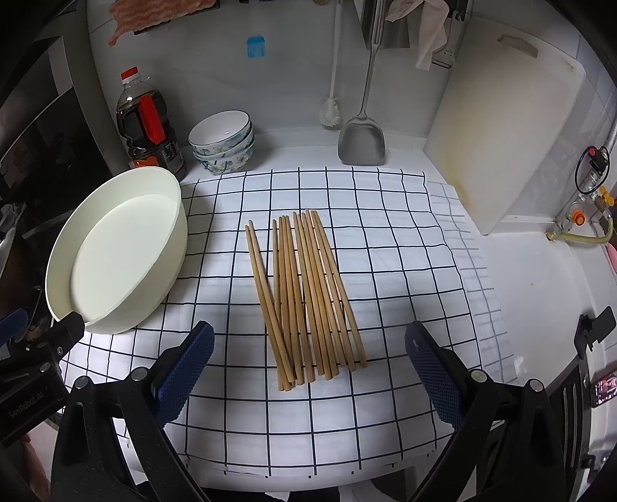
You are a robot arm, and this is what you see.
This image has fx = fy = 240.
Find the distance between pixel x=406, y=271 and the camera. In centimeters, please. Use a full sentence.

Relative to the camera, pixel x=406, y=271 sits at a depth of 31.8 centimeters.

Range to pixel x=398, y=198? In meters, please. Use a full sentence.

Seen from the camera, pixel x=398, y=198 lies at a depth of 0.389 meters.

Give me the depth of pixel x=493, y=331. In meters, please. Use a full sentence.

Looking through the camera, pixel x=493, y=331 is about 0.268 meters away.

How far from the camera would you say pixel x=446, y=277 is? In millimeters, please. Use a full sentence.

The camera is separated from pixel x=446, y=277 by 312 millimeters.

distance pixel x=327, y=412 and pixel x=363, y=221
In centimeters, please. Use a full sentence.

The vector from pixel x=327, y=412 to pixel x=363, y=221 has a length of 27.5 centimeters.

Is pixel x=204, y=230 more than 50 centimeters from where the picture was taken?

no

